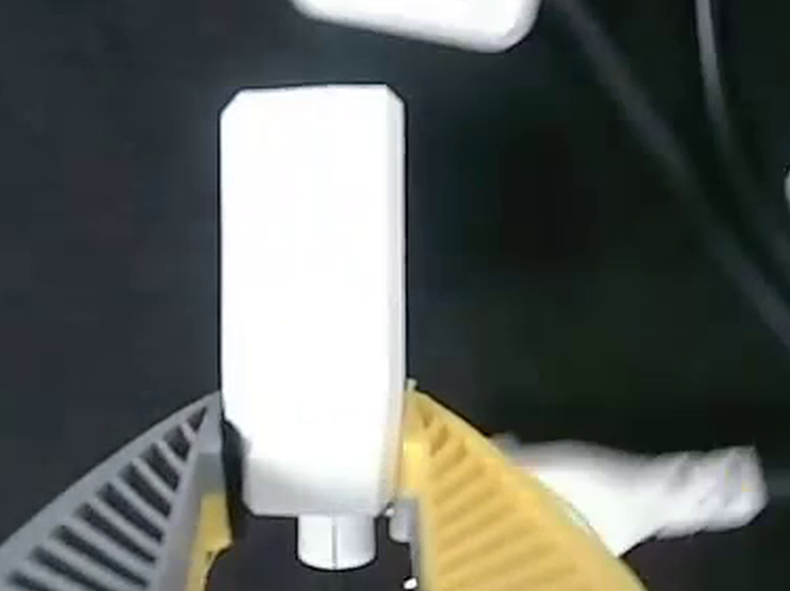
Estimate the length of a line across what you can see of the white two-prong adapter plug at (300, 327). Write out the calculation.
True span ≈ 2.3 cm
Endpoints: (220, 327), (404, 327)
Span in pixels = 404 - 220 = 184 px
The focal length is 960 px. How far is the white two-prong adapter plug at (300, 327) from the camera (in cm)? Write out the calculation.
Depth = focal length × true span / span in pixels = 960 × 2.3 / 184 = 12.0 cm
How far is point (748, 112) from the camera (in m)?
0.14
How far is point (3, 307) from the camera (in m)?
0.15
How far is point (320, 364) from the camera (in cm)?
11.7
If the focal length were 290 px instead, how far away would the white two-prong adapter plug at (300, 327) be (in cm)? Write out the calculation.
Depth = focal length × true span / span in pixels = 290 × 2.3 / 184 = 3.6 cm
